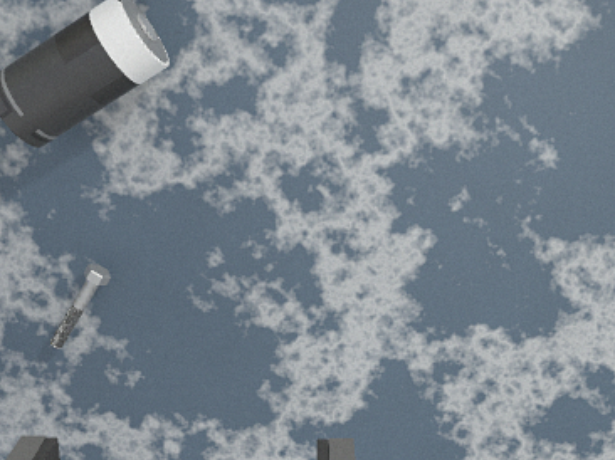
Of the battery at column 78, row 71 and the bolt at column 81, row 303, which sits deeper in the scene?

The bolt is further away.

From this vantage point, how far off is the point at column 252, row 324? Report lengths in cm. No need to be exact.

About 29 centimeters.

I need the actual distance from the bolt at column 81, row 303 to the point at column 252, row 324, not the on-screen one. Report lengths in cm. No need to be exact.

Somewhere around 6 centimeters.

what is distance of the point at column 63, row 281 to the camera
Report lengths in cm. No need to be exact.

Approximately 29 centimeters.

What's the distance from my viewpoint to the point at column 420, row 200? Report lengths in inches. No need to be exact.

The point at column 420, row 200 sits about 11 inches away.

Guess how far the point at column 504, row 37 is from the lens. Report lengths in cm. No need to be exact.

The point at column 504, row 37 sits about 26 centimeters away.

